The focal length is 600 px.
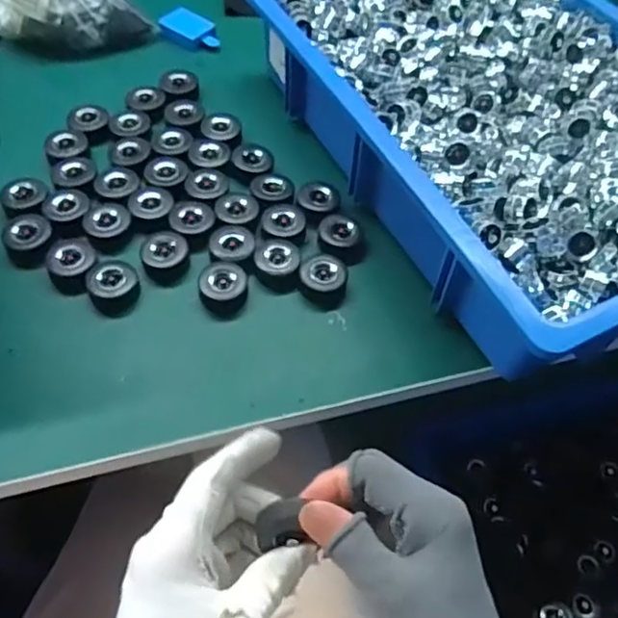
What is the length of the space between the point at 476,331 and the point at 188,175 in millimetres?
274

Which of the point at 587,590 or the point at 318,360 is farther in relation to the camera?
the point at 587,590

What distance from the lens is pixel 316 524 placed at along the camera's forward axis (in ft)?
1.023

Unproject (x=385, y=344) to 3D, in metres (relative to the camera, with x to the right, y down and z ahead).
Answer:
(0.058, 0.027, 0.455)

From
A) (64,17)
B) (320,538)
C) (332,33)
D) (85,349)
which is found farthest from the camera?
(64,17)

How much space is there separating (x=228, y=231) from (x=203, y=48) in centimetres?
27.8

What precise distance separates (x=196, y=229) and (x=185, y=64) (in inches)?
9.83

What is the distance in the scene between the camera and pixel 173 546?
297mm

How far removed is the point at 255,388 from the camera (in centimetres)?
43.0

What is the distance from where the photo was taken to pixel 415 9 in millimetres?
560

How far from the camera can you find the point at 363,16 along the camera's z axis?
0.546 meters

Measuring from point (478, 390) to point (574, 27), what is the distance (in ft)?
1.230

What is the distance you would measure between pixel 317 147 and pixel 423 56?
0.123m

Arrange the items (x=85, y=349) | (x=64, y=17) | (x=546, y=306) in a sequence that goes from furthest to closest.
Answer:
(x=64, y=17) → (x=85, y=349) → (x=546, y=306)

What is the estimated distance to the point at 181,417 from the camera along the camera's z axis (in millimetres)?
414

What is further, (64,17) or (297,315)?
(64,17)

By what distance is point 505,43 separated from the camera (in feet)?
1.684

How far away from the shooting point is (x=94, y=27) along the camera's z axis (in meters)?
0.608

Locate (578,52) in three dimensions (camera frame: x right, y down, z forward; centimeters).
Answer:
(22.1, -21.0, 49.1)

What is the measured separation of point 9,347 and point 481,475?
1.597 feet

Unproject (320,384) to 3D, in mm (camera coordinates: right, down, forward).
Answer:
(8, 55, 434)

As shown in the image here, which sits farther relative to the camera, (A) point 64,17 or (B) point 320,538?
(A) point 64,17

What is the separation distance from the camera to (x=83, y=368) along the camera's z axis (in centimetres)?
42.8
